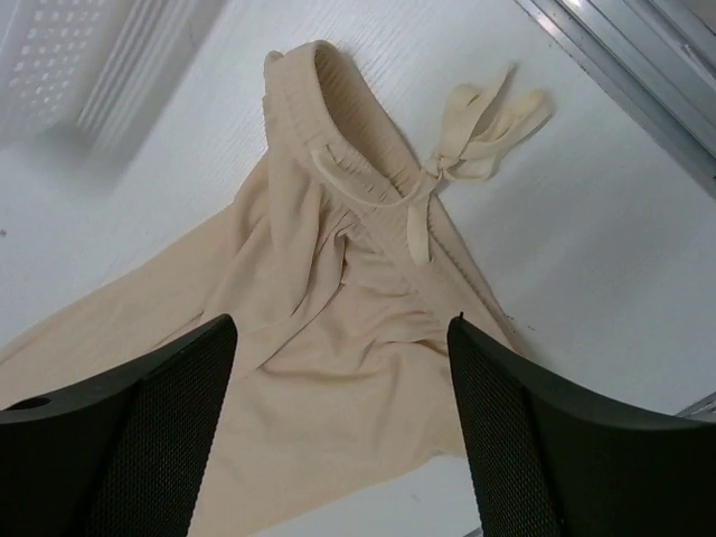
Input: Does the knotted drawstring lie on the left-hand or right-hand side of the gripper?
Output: Right
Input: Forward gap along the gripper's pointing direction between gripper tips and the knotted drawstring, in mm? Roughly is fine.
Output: Approx. 150 mm
